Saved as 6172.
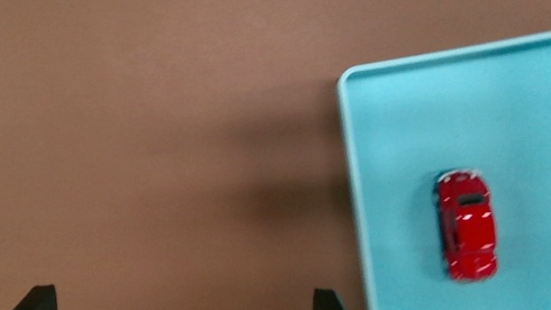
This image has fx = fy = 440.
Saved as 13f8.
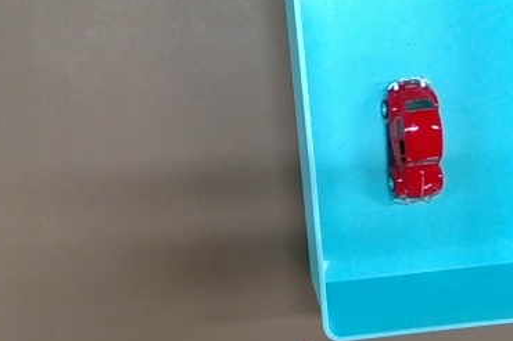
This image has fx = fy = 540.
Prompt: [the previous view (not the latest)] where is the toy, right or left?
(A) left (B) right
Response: B

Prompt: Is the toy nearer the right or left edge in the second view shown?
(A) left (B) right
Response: B

